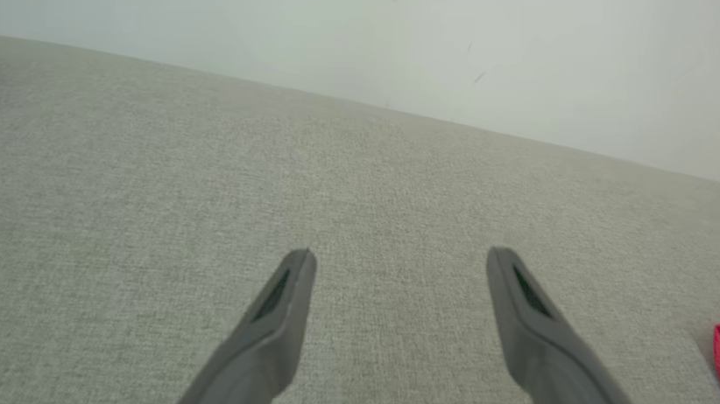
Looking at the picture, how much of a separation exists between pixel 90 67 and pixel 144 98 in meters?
0.07

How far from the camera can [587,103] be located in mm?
640

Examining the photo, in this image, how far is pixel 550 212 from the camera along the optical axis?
0.30m

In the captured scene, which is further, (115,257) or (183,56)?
(183,56)

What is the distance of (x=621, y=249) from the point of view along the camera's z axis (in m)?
0.28

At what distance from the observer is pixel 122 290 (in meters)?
0.18

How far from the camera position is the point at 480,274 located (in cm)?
22.8

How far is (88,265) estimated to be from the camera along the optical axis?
7.24 inches

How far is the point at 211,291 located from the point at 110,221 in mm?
62

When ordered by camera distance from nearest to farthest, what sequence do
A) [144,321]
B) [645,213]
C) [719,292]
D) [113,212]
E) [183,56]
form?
1. [144,321]
2. [113,212]
3. [719,292]
4. [645,213]
5. [183,56]

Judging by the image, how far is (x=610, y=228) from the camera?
0.30 metres

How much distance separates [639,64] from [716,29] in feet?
0.39

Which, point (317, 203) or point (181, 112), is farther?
point (181, 112)

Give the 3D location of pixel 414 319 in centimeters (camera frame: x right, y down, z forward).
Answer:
(2.4, 5.3, 19.7)

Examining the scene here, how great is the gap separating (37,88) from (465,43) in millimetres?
477

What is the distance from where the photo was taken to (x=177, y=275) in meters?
0.19

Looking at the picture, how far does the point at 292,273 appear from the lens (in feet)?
0.30

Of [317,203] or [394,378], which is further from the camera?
[317,203]

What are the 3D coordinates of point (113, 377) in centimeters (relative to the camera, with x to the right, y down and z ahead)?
(-8.5, 6.0, 15.2)

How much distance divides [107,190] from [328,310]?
0.418 feet

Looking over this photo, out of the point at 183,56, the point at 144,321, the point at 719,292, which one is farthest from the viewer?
the point at 183,56

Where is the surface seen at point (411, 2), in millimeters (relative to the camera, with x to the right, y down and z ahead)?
(64, -255, 540)
